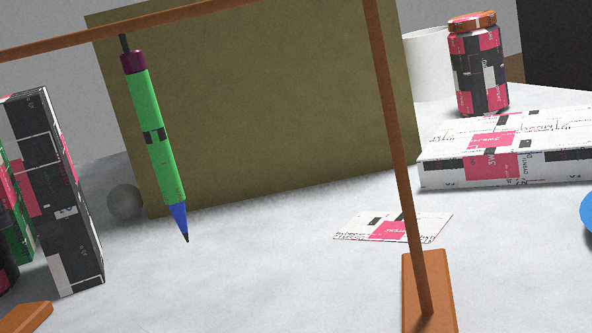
How far away does the ball seen at (124,201) sit from the point where this was shot? Reply in plain English.
=> Its depth is about 648 millimetres.
Checking: how far is the surface at (20,121) from my camera right now? Reply in plain English.
=> 466 millimetres, roughly.
Please tell me the depth of the card seen at (392,226) as seen from the camera. Reply in plain English.
=> Roughly 486 millimetres from the viewpoint.
What's the depth to the surface at (347,86)? Reply in plain English.
=> The camera is 604 millimetres from the surface at (347,86).
What's the range from the camera to the mug seen at (429,64)? Reply in plain English.
=> The camera is 863 millimetres from the mug seen at (429,64).
does the surface at (447,94) exceed 430 millimetres in distance from the camera
Yes or no?
=> Yes
Depth reading at the marker seen at (155,136)? Reply in plain English.
=> Roughly 330 millimetres from the viewpoint.
